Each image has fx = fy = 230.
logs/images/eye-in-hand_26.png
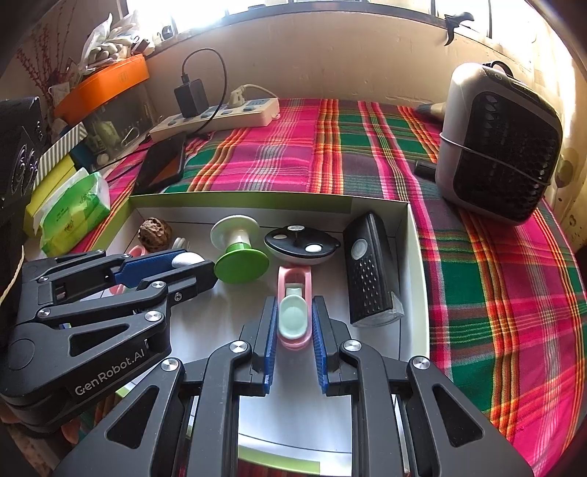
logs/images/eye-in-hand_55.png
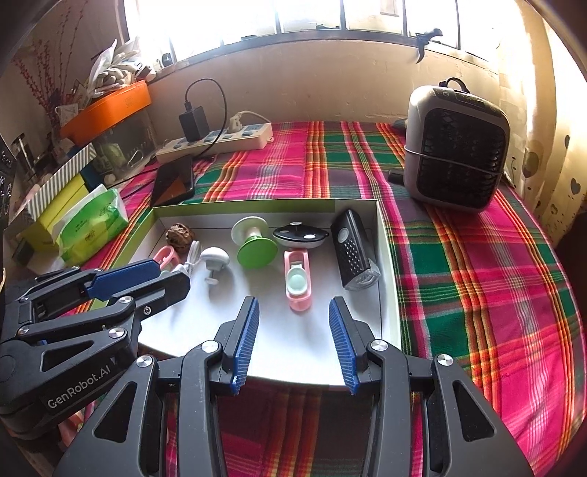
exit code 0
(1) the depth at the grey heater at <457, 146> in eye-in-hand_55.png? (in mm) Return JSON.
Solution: {"value_mm": 158}
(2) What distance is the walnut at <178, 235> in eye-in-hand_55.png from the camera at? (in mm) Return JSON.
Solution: {"value_mm": 199}
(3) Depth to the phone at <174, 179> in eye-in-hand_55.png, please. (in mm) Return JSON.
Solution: {"value_mm": 317}
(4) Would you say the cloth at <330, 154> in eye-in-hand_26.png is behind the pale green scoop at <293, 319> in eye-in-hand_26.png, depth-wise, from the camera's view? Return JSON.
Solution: {"value": true}
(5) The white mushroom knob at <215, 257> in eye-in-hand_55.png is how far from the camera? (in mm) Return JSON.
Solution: {"value_mm": 179}
